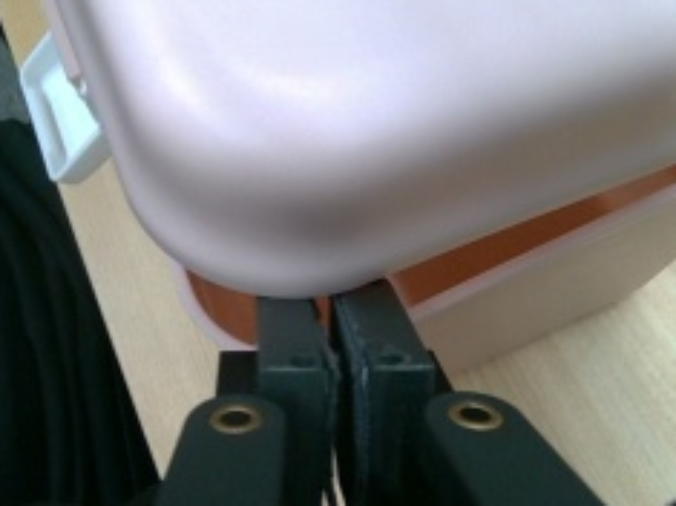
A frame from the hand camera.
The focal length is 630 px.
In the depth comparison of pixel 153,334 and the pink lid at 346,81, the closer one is the pink lid at 346,81.
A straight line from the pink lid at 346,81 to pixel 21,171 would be 29.6 centimeters long.
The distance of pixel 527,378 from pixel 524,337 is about 2.3 centimeters.
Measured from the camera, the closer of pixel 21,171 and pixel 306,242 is pixel 306,242.
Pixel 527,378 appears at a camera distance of 23.9 centimeters.
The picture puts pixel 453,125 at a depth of 8.0 centimeters.
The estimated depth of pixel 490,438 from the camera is 6.7 centimeters.
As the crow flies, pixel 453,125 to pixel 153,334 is 20.4 centimeters.
